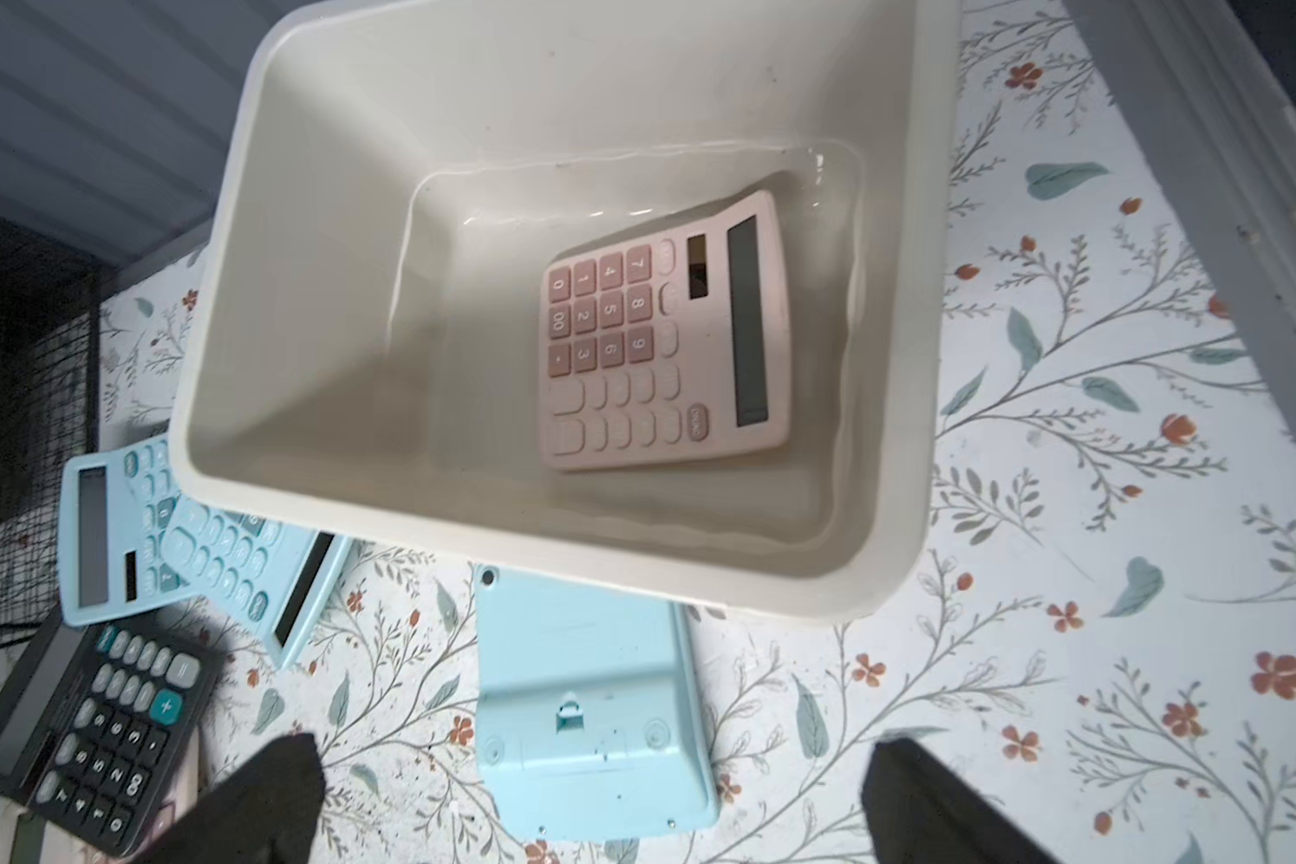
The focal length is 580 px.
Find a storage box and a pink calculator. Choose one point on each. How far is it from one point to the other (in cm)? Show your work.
Storage box: pixel (487, 114), depth ≈ 30.0 cm
Pink calculator: pixel (666, 309), depth ≈ 31.3 cm
Offset across the image ≈ 13.0 cm
Depth offset = 31.3 − 30.0 = 1.3 cm
Distance = √(offset across the image² + depth offset²) = √(13.0² + 1.3²) = 13.1 cm
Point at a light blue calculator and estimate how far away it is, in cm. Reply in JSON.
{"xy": [262, 566], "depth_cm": 38.5}
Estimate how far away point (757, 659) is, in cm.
29.7
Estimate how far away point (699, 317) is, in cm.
30.2
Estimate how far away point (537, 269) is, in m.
0.366
